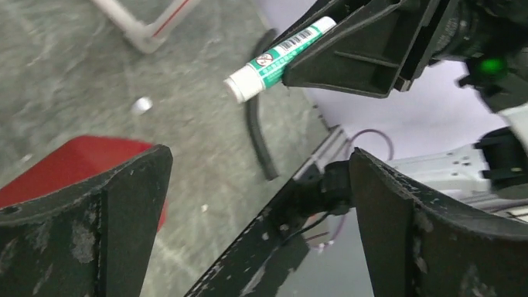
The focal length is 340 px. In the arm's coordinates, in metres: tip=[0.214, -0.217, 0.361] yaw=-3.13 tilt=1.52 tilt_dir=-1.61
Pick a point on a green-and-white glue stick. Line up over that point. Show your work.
Green-and-white glue stick: at (259, 74)
Where the gripper would land: (40, 260)
Error right in the picture ≈ 0.005 m
Error up in the picture ≈ 0.055 m
Picture right, in the arm's axes = (cos(yaw), sin(yaw)) = (cos(-3.13), sin(-3.13)) = (-1.000, -0.012)
Picture up, in the arm's axes = (-sin(yaw), cos(yaw)) = (0.012, -1.000)
Move = error right × picture right + error up × picture up = 0.005 × (-1.000, -0.012) + 0.055 × (0.012, -1.000) = (-0.004, -0.055) m
Goal = tip + move = (0.214, -0.217) + (-0.004, -0.055) = (0.210, -0.272) m
Length of the move = √((-0.004)² + (-0.055)²) = 0.055 m
Already lined up (within 0.02 m)? 0.055 ≥ 0.02, so no
